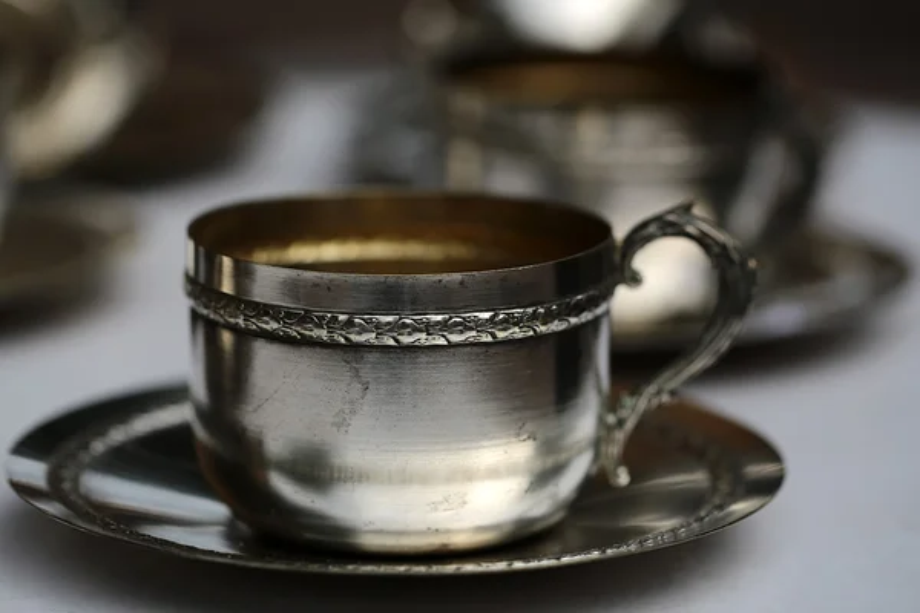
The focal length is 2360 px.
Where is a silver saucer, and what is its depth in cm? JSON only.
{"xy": [186, 515], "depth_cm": 43.4}
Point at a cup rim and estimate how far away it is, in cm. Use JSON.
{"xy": [410, 287], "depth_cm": 39.9}
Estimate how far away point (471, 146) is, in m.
0.580
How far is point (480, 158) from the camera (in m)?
0.580
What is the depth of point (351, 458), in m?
0.405
